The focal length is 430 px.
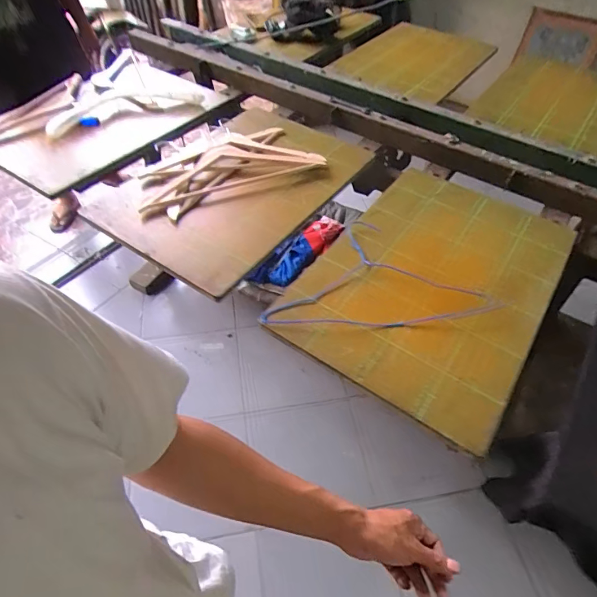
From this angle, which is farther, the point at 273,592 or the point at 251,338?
the point at 251,338

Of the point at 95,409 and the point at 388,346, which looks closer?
the point at 95,409

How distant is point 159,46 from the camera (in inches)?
53.70

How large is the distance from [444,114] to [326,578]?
1.352 m

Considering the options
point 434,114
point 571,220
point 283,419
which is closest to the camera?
point 571,220

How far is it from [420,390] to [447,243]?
36.5 cm

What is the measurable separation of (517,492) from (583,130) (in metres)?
1.048

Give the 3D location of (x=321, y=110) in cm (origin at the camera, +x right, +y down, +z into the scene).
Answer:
(6.8, -55.8, 127.4)

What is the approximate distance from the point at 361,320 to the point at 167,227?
17.49 inches

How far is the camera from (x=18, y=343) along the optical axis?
206mm

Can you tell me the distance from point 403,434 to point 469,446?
38.53 inches

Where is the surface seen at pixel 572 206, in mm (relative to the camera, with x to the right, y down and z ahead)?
(634, -213, 990)

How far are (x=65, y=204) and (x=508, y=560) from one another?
238.2 centimetres

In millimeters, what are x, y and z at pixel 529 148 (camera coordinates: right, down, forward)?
(570, -371, 1056)

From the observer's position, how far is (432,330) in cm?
73.8

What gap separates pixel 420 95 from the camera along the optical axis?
1444mm

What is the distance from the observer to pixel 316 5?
165.5 centimetres

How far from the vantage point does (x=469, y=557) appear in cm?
132.5

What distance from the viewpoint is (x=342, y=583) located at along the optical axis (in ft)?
4.124

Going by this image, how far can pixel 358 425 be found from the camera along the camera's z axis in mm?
1596

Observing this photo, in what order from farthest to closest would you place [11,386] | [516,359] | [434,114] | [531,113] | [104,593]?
[531,113], [434,114], [516,359], [104,593], [11,386]

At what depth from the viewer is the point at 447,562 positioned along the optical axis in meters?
0.508
